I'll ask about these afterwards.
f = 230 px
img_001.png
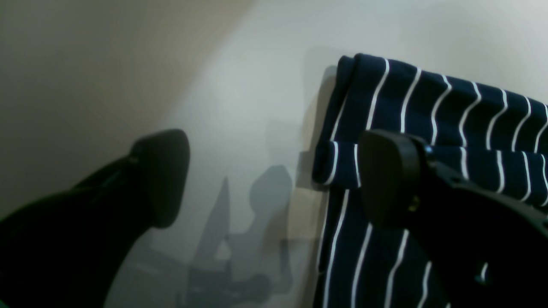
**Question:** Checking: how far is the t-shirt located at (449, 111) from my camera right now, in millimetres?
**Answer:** 184mm

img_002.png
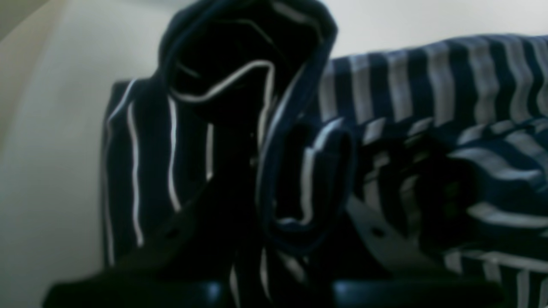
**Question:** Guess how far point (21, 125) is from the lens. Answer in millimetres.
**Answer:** 193mm

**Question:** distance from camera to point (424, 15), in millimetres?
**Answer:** 200mm

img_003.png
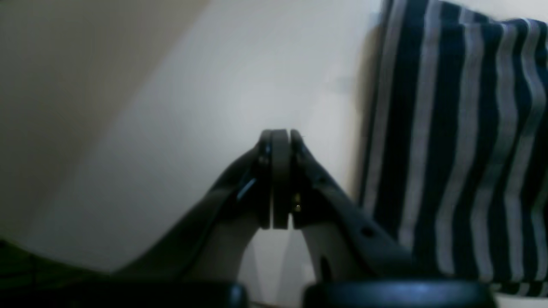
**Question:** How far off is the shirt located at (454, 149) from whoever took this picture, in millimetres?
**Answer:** 165mm

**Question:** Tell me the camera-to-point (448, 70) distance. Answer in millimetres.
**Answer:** 177mm

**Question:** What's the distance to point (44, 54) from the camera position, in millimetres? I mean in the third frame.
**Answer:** 218mm

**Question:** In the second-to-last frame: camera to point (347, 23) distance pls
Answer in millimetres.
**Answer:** 200mm

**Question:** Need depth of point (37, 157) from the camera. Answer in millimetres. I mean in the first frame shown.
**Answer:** 173mm

